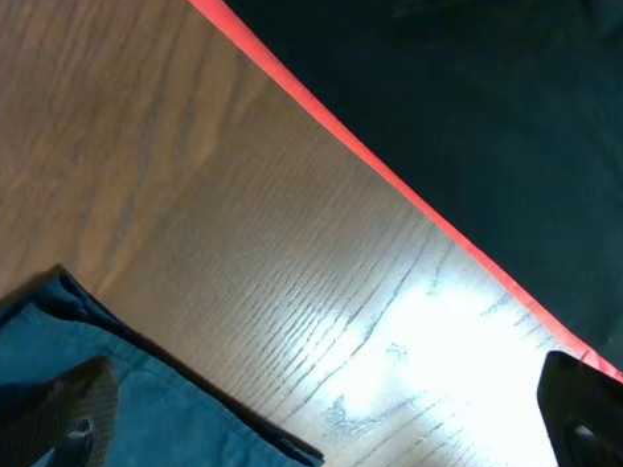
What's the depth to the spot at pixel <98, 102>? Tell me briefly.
Measured from the camera, the spot at pixel <98, 102> is 26.4 centimetres away.
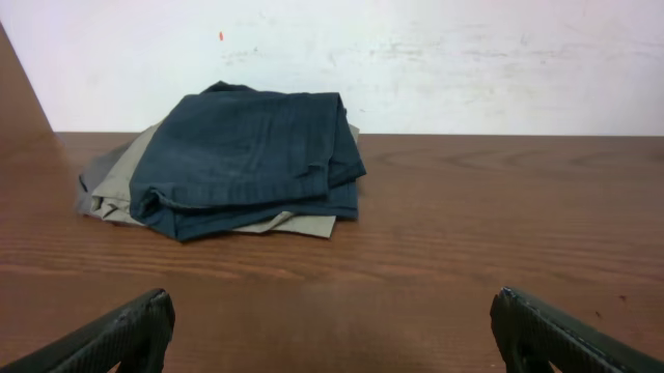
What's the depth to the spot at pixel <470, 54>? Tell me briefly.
Measured from the camera, the spot at pixel <470, 54> is 53.7 centimetres away.
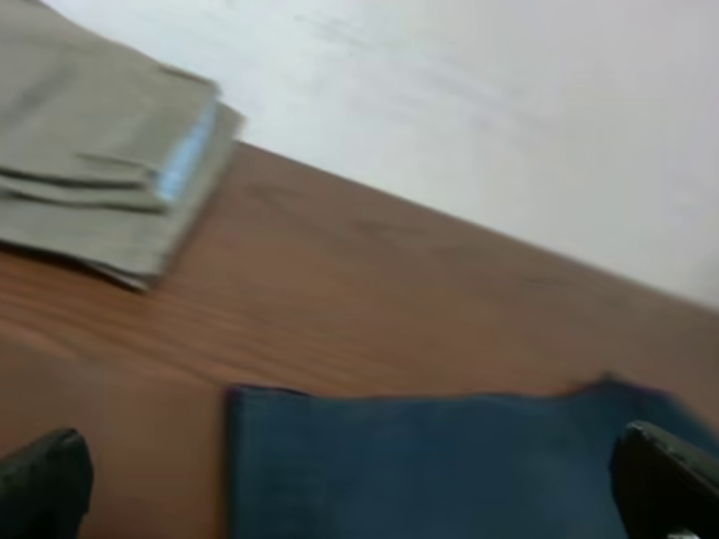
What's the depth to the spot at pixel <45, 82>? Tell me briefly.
Measured from the camera, the spot at pixel <45, 82> is 40.7 centimetres away.
